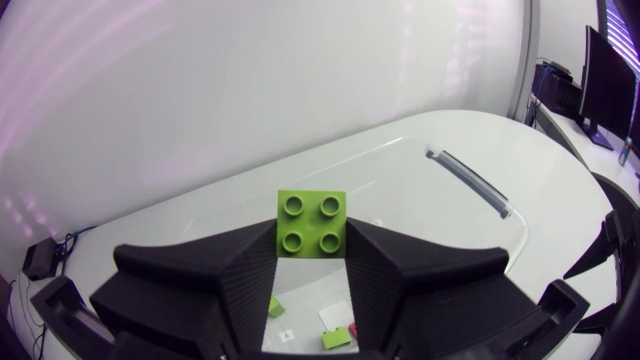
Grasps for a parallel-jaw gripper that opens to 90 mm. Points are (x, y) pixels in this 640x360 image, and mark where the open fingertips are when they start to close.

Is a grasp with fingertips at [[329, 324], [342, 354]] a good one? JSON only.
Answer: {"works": true}

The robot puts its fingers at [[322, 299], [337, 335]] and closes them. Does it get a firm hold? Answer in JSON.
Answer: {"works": false, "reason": "finger_hits_object"}

